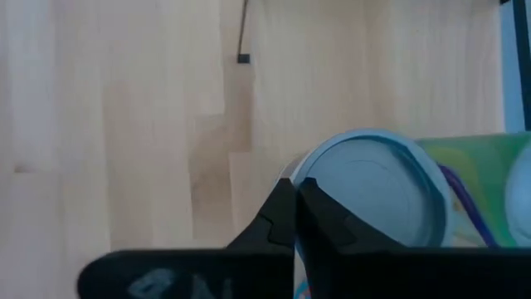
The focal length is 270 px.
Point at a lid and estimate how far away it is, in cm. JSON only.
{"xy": [369, 166], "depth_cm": 11.4}
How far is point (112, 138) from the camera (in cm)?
30.7
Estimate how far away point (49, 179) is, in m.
0.298
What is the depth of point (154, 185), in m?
0.312
